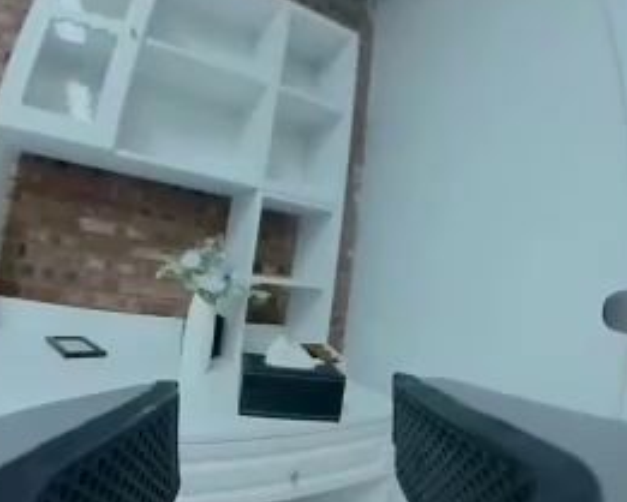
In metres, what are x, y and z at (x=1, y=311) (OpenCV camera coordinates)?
(-0.836, 0.190, 0.787)

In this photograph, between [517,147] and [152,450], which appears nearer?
[152,450]

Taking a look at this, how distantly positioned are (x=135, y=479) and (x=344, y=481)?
0.795m

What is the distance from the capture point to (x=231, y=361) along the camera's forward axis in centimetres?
97.4

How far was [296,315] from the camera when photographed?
122.0cm

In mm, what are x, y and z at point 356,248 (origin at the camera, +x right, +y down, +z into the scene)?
(182, -8, 1524)

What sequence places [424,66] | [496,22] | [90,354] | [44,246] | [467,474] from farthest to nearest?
[424,66] → [496,22] → [44,246] → [90,354] → [467,474]

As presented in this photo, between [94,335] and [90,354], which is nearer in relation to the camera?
[90,354]

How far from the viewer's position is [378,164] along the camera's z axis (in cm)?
147.8

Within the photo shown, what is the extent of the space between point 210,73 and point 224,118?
0.223 metres

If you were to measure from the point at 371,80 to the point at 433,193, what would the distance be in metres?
0.693

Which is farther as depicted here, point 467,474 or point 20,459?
point 467,474

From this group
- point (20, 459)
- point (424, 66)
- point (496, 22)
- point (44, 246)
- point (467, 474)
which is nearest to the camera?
point (20, 459)

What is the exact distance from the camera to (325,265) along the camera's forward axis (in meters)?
1.129

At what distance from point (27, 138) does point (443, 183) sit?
1240 millimetres

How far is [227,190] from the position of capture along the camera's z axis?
1061mm

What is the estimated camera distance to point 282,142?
4.157 feet

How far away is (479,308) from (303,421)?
64.3cm

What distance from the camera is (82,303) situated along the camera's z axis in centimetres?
98.7

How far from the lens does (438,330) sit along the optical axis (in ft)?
3.789

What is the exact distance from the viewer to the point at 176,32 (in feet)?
3.311

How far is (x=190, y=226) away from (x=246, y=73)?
1.743 ft

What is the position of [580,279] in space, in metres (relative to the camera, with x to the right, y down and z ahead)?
(0.667, 0.087, 0.819)
